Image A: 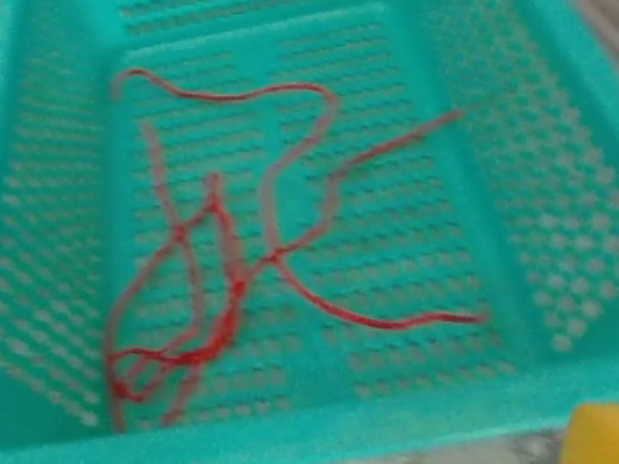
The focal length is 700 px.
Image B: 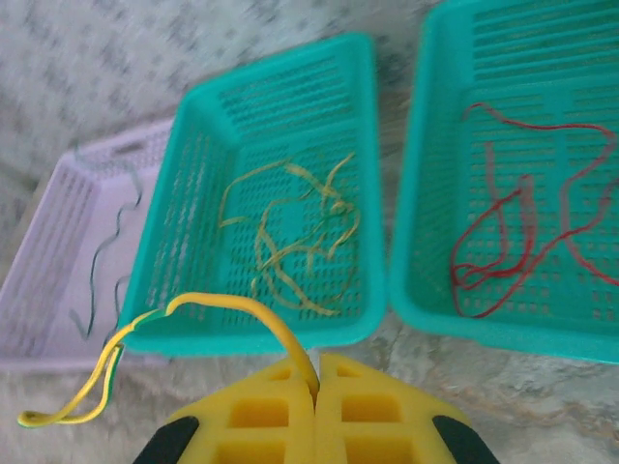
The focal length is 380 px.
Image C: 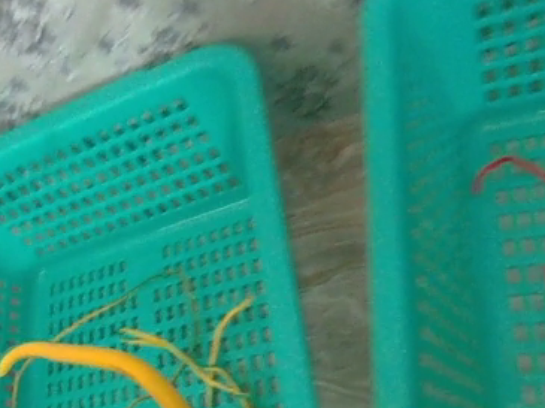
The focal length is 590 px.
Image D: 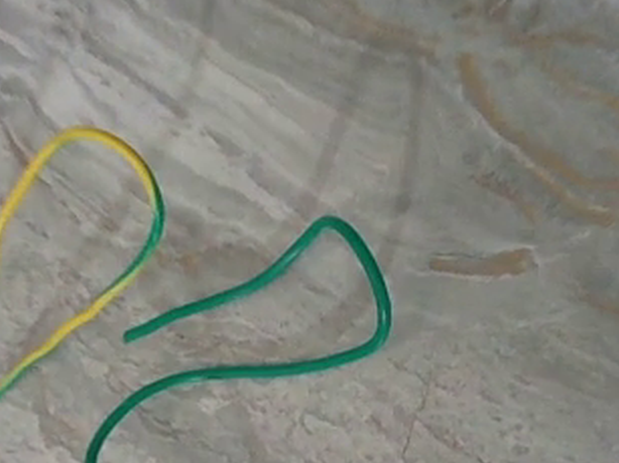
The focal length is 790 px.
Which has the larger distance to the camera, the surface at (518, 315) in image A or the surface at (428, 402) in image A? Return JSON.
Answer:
{"result": "surface at (518, 315) in image A"}
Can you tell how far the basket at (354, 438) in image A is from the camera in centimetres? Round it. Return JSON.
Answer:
{"result_cm": 20}
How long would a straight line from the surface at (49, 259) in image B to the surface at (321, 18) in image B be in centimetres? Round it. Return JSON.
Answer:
{"result_cm": 51}
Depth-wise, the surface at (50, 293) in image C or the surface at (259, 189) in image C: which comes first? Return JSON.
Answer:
{"result": "surface at (259, 189) in image C"}
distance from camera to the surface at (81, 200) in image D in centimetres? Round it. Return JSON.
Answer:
{"result_cm": 22}
